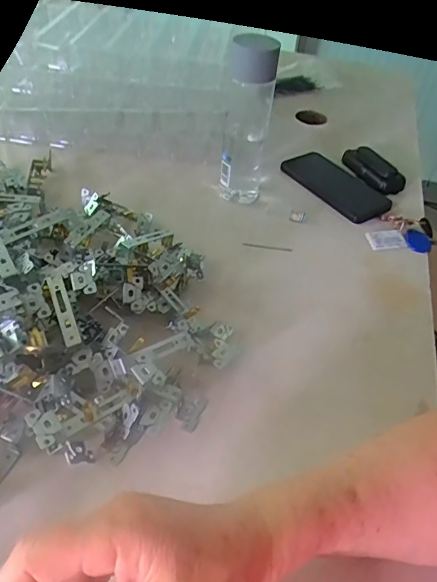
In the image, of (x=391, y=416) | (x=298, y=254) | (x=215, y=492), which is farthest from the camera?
(x=298, y=254)

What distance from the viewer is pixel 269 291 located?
0.520 meters

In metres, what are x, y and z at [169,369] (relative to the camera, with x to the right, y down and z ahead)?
(-0.044, 0.070, 0.409)

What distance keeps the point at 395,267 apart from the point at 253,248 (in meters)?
0.187

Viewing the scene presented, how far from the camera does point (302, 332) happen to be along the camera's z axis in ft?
1.583

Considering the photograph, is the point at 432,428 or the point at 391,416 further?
the point at 391,416

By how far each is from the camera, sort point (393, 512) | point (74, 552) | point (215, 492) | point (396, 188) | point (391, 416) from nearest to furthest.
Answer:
point (74, 552) < point (393, 512) < point (215, 492) < point (391, 416) < point (396, 188)

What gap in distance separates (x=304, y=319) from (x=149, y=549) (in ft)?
1.026

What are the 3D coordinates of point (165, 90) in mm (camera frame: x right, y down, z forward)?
(-75, -285, 647)

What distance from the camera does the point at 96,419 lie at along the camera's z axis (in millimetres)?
372

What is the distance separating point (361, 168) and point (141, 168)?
1.139 feet

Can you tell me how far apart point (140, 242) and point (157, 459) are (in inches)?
9.28

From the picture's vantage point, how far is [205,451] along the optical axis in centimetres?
38.8

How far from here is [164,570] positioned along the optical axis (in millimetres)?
221

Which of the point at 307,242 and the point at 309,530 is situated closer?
the point at 309,530

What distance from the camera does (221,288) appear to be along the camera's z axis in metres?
0.505

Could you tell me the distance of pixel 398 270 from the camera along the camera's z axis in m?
0.589

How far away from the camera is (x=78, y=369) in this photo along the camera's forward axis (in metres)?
0.404

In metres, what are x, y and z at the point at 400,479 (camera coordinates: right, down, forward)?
(0.120, 0.124, 0.299)

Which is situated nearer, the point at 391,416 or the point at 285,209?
the point at 391,416

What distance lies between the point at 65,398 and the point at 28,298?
9.2 cm

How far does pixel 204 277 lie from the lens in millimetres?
492

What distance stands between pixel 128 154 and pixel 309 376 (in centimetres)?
44.7
